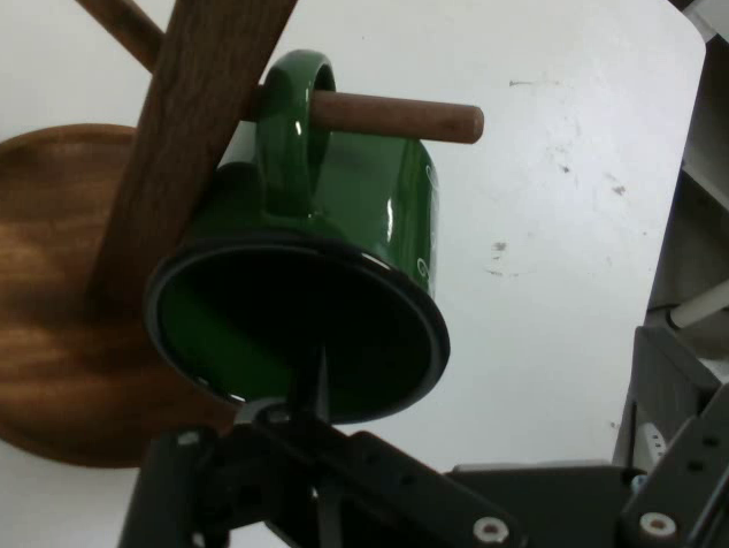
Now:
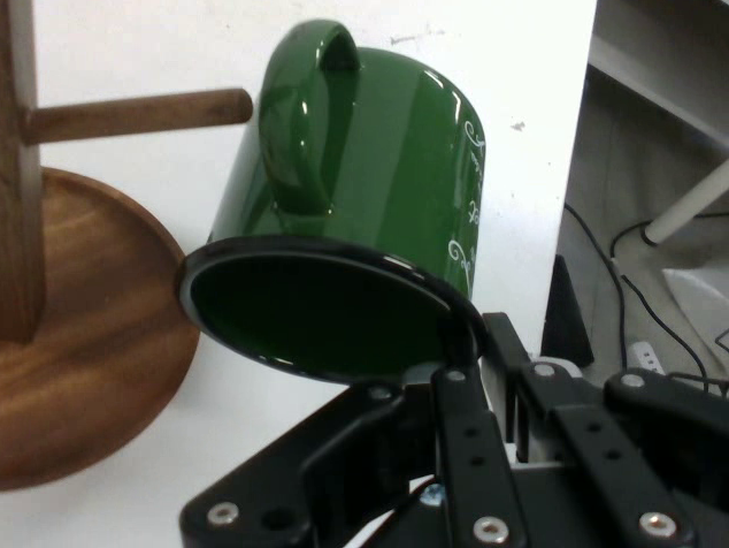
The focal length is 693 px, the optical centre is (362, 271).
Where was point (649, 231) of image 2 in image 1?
[674, 315]
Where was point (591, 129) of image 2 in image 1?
hidden
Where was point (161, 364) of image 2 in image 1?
hidden
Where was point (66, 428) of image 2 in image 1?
[164, 410]
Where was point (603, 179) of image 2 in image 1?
hidden
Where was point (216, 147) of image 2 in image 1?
hidden
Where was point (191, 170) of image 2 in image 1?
hidden
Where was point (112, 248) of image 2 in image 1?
hidden
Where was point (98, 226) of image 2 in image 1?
hidden
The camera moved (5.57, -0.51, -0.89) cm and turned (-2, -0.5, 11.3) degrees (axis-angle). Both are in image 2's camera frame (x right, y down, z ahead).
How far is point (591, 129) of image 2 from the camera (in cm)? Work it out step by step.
Match in image 1: hidden, so can't triangulate
Depth ≈ 139.5 cm
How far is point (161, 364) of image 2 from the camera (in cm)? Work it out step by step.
Match in image 1: hidden, so can't triangulate
Depth ≈ 30.8 cm
